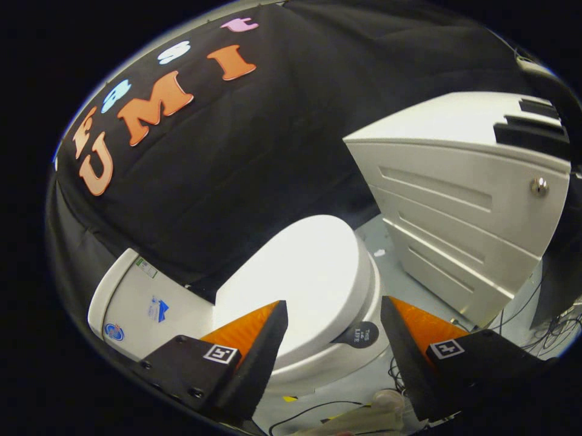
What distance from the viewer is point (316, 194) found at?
3.580 ft

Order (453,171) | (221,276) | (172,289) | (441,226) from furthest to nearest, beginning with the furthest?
1. (221,276)
2. (172,289)
3. (441,226)
4. (453,171)

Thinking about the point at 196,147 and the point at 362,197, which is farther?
the point at 362,197

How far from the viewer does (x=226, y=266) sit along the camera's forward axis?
119.7 cm

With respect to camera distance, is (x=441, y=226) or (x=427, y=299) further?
(x=427, y=299)

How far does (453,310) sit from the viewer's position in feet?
1.391

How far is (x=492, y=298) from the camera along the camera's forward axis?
0.612ft

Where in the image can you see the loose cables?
(316, 406)

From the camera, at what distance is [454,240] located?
0.817ft

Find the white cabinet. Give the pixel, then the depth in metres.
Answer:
(461, 206), 0.194 metres

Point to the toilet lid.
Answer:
(303, 278)

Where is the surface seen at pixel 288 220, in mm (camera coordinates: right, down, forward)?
(-17, 14, 1134)

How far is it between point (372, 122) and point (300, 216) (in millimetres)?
740

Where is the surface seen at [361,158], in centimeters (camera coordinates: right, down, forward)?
(14.2, -14.4, 37.9)

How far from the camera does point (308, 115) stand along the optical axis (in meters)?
0.868

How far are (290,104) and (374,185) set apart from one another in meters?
0.717

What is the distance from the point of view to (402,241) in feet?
1.537

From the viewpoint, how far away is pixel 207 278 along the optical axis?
3.965 feet

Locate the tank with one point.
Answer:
(139, 306)

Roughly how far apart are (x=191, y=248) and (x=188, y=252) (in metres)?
0.042

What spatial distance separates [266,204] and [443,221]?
35.31 inches
